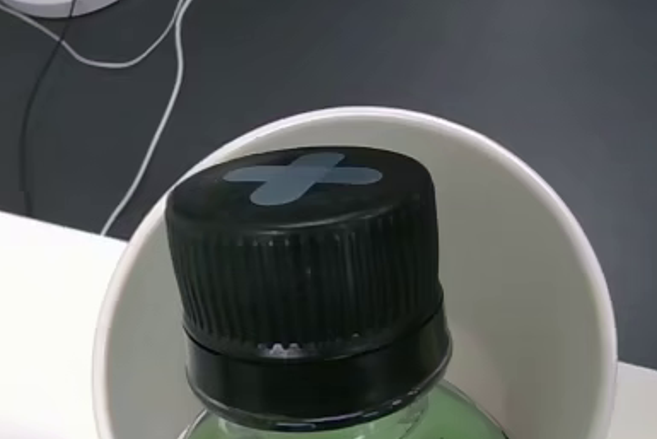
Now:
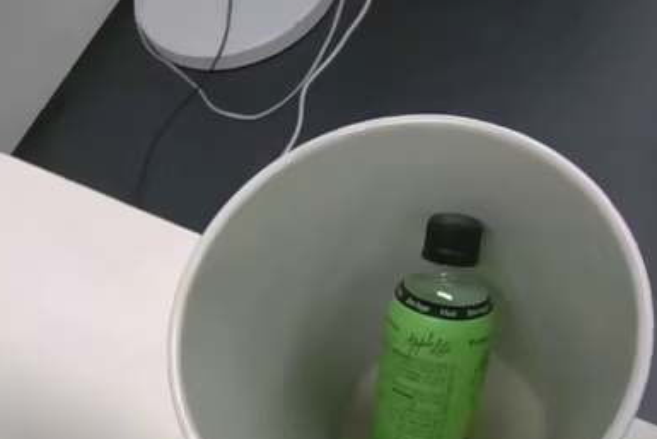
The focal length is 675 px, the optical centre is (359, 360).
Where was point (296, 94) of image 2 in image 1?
[170, 32]
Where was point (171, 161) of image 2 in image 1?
[50, 127]
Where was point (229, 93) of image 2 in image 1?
[96, 40]
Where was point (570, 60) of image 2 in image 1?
out of view
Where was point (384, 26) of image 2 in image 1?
out of view
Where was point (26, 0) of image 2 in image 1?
out of view
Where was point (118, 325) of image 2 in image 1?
[34, 350]
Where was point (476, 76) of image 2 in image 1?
out of view
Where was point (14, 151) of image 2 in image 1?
out of view
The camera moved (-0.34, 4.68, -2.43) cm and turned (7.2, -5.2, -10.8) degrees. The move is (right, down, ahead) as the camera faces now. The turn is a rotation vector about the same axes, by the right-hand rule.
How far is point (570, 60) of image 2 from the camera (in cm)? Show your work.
Match in image 1: out of view, so can't triangulate
Depth ≈ 147.5 cm
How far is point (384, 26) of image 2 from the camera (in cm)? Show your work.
Match in image 1: out of view, so can't triangulate
Depth ≈ 161.7 cm
